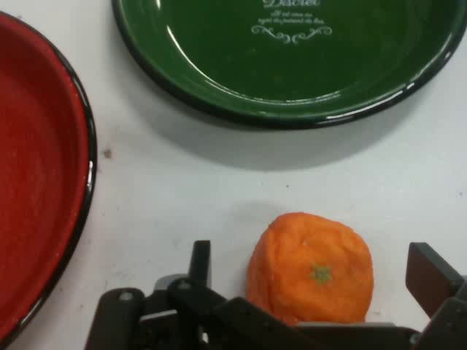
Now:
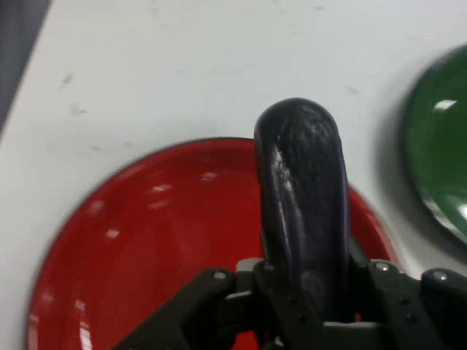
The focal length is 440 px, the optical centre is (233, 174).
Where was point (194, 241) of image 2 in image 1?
out of view
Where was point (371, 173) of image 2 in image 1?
[97, 34]
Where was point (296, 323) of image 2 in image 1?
on the gripper
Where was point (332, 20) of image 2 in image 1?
out of view
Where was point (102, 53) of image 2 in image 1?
out of view
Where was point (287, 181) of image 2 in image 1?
out of view
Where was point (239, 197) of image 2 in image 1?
out of view
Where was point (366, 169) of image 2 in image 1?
[92, 31]
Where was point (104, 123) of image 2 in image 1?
out of view
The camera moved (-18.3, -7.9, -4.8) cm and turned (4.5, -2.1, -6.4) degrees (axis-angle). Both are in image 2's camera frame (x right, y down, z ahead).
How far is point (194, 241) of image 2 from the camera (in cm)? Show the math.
In image 1: out of view, so can't triangulate
Depth by eye ≈ 33.1 cm
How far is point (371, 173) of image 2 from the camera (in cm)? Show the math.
In image 1: (97, 34)
Lens distortion: small
With the camera's turn undone = (97, 34) rotated by (-4.5, 2.1, 6.4) degrees = (131, 59)
Parallax in x = 131 − 371 = -240 px
Pixels from centre = 131 − 233 = -102 px
Depth = (focal length × move right − pixels from centre × move ahead) ÷ parallax = (440 × (-18.3) − (-102) × (-4.8)) ÷ (-240) = (-8052 − 489.6) ÷ (-240) = -8541.6 ÷ (-240) = 35.6 cm
